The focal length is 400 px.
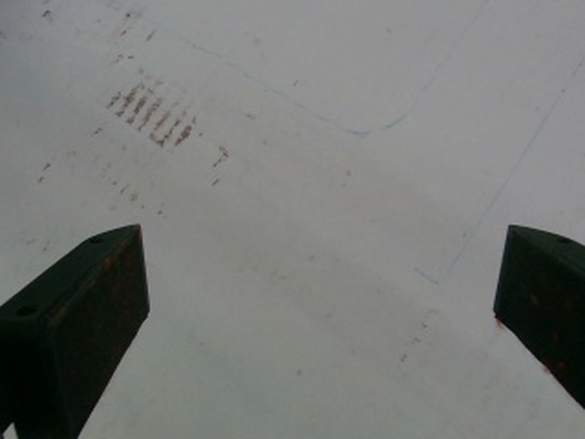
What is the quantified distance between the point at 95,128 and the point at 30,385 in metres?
0.28

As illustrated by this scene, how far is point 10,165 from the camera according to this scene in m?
0.30

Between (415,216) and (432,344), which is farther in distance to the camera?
(415,216)

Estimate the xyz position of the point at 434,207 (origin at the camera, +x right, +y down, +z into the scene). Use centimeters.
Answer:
(8.7, -0.7, 24.7)

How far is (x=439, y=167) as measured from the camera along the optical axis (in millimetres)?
254

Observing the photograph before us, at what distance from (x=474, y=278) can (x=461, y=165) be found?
0.07 metres

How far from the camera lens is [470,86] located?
26.8 centimetres

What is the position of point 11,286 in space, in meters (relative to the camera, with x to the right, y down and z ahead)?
(-0.193, 0.046, 0.266)

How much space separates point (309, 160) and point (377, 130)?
4.9cm

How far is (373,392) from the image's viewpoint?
0.721 ft

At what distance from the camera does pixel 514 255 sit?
0.300 ft

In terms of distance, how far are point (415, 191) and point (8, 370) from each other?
230mm

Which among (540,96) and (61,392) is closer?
(61,392)

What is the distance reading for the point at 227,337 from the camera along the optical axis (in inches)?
9.38

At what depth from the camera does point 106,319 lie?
76mm

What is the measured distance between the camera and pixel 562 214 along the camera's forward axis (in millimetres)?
236

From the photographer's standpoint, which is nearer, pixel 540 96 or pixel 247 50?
pixel 540 96
